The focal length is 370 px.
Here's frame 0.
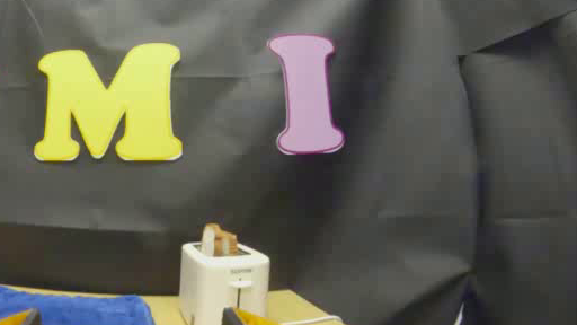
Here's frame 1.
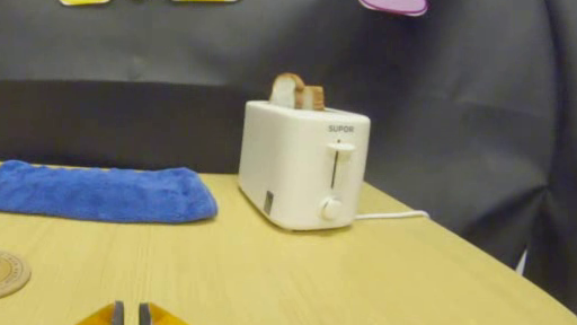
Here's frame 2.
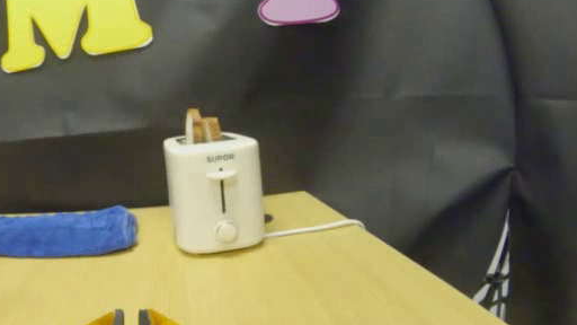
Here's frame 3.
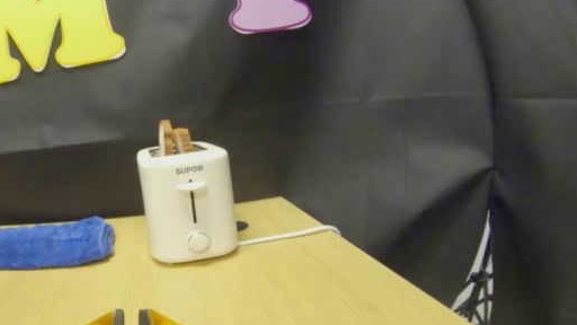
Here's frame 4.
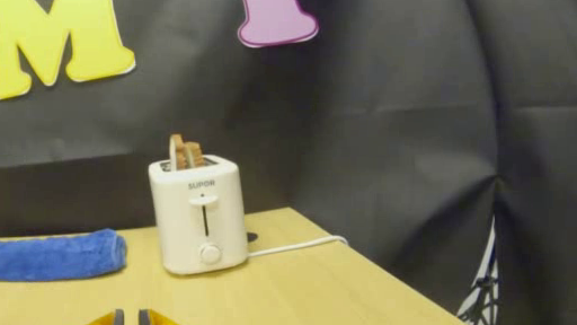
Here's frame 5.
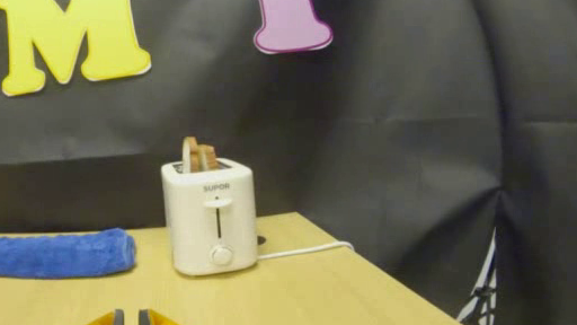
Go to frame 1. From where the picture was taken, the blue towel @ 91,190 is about 42.5 centimetres away.
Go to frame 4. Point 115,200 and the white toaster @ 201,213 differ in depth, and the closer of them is the white toaster @ 201,213.
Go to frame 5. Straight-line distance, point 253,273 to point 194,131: 34.2 centimetres.
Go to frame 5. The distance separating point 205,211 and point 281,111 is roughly 32.1 centimetres.
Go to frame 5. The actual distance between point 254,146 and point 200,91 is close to 16.4 centimetres.
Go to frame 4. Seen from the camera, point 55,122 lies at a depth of 61.5 centimetres.
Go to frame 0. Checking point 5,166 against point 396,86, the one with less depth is point 5,166.
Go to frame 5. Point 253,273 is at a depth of 50.0 centimetres.
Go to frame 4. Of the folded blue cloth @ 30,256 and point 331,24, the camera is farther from point 331,24.
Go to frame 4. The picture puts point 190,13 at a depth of 64.0 centimetres.
